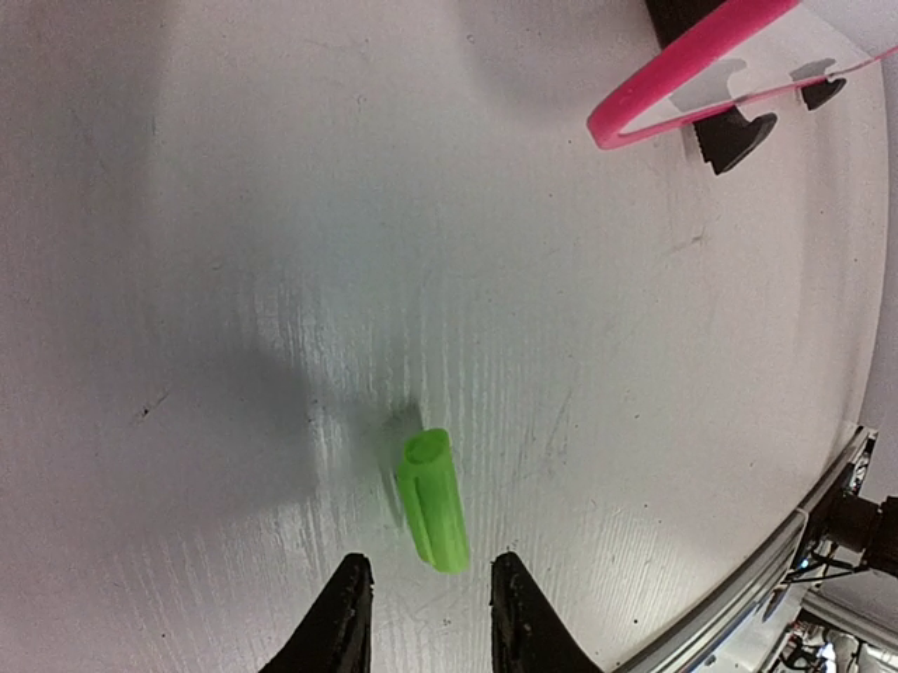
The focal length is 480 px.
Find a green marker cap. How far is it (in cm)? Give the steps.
Location: (434, 501)
Endpoints: (401, 508), (459, 498)
Span in pixels = √((459 − 401)² + (508 − 498)²) = 59 px
Physical span ≈ 1.5 cm
Depth = focal length × physical span ÷ span in pixels = 480 × 1.5 ÷ 59 = 12.2 cm
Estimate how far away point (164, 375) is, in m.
0.089
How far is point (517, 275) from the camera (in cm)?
12.7
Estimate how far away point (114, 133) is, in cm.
7.4
